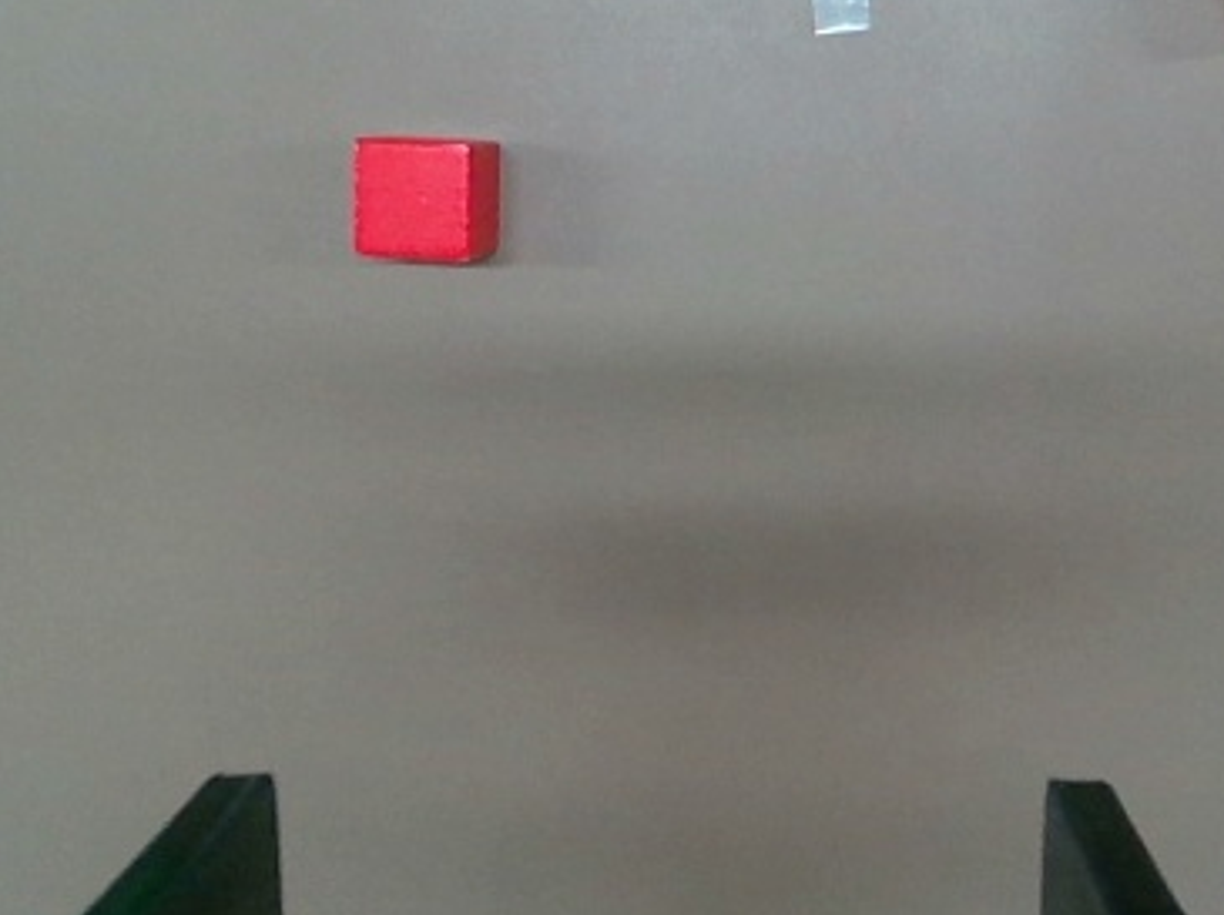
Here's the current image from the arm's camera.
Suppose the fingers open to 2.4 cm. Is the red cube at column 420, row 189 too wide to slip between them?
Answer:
Yes.
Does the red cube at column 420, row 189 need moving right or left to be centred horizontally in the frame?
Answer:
right
